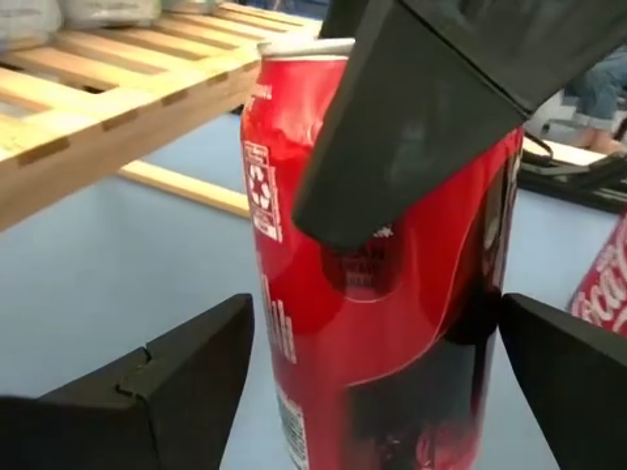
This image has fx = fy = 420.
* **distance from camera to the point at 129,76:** 16.1cm
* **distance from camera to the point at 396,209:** 7.3cm
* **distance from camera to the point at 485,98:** 6.3cm
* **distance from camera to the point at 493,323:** 9.8cm
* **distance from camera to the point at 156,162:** 43.7cm
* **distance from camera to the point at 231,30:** 23.1cm
